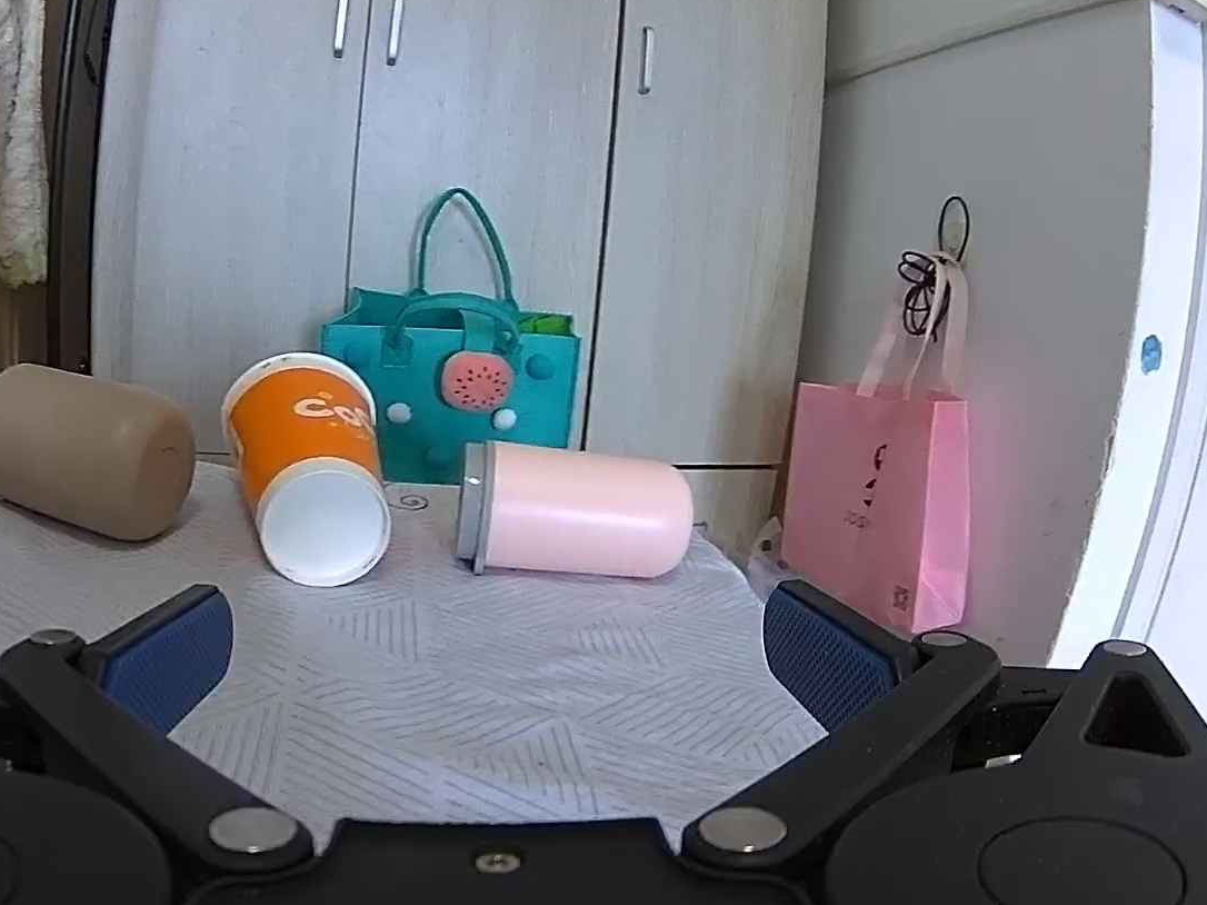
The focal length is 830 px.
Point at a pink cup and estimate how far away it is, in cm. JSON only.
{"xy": [537, 509], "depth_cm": 38.1}
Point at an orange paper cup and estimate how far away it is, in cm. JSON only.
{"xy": [296, 414], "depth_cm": 39.7}
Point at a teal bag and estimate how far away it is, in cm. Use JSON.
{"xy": [457, 368], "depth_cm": 90.8}
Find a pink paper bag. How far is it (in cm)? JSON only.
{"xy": [876, 514], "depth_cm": 89.0}
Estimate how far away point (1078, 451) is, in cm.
65.5
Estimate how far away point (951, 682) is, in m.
0.075
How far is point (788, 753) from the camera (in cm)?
26.2
